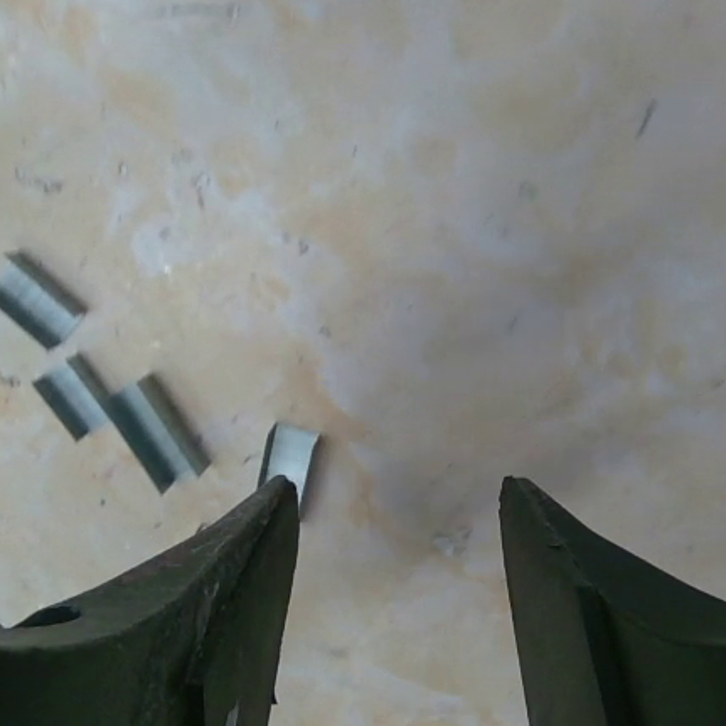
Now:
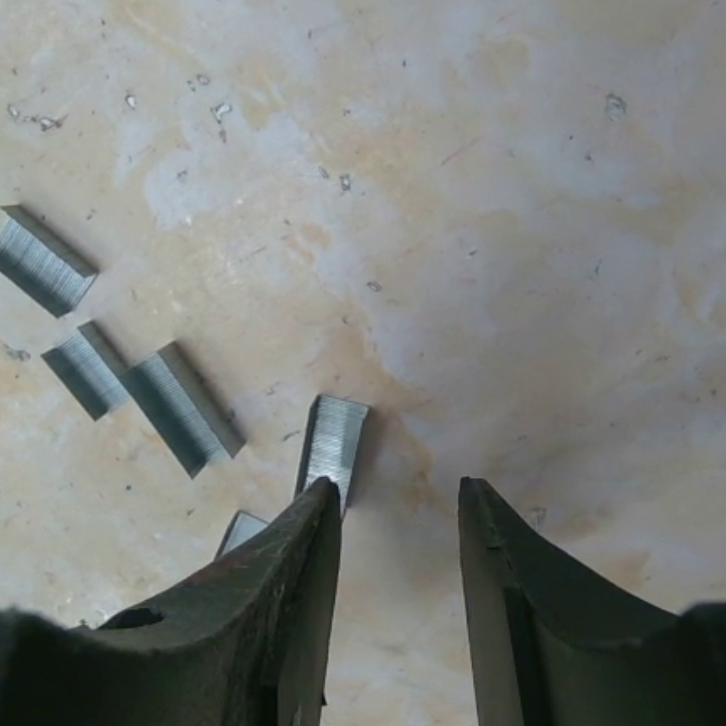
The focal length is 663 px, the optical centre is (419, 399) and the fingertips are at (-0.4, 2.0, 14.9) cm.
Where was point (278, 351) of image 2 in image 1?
[242, 384]
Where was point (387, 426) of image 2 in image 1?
[334, 452]
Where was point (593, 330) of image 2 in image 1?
[510, 374]
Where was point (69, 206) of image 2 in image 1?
[64, 255]
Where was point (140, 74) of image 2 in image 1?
[132, 150]
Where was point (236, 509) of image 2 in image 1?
[199, 523]
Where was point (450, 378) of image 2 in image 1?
[390, 412]
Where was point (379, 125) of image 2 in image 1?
[333, 200]
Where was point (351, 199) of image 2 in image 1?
[307, 259]
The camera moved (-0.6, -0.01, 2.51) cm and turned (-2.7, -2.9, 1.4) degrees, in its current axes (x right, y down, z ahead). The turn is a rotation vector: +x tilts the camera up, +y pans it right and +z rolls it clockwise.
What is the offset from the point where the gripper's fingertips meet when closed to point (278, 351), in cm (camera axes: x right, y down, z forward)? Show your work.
Match in image 1: (242, 384)
Lens distortion: small
Corrected for the turn = (242, 384) rotated by (2.7, 2.9, -1.4) degrees = (276, 357)
Parallax in y = 357 - 351 = 6 px, too small to triangulate
Depth: about 15.0 cm
Right of the camera = (x - centre x) * depth / focal length = (278 - 419) * 15.0 / 663 = -3.2 cm
Down from the camera = (y - centre y) * depth / focal length = (351 - 399) * 15.0 / 663 = -1.1 cm
From the fingertips = (right, down, depth) - fingertips = (-3.2, -1.1, 15.0) - (-0.4, 2.0, 14.9) = (-2.8, -3.1, 0.1) cm
Would the fingertips close on that exact spot? no
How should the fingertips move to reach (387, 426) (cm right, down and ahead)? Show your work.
Match in image 1: (334, 452)
Lens distortion: small
Corrected for the turn = (334, 452) rotated by (2.7, 2.9, -1.4) degrees = (369, 422)
Parallax in x = 369 - 387 = -18 px
Pixels from centre = 369 - 419 = -50 px
Depth = (focal length * move right - pixels from centre * move ahead) / parallax = (663 * (-0.6) - (-50) * 2.51) / (-18) = (-397.8 - (-125.5)) / (-18) = -272.3 / (-18) = 15.1 cm
Right of the camera = (x - centre x) * depth / focal length = (387 - 419) * 15.1 / 663 = -0.7 cm
Down from the camera = (y - centre y) * depth / focal length = (426 - 399) * 15.1 / 663 = 0.6 cm
From the fingertips = (right, down, depth) - fingertips = (-0.7, 0.6, 15.1) - (-0.4, 2.0, 14.9) = (-0.3, -1.4, 0.2) cm
Would the fingertips close on that exact spot? maybe
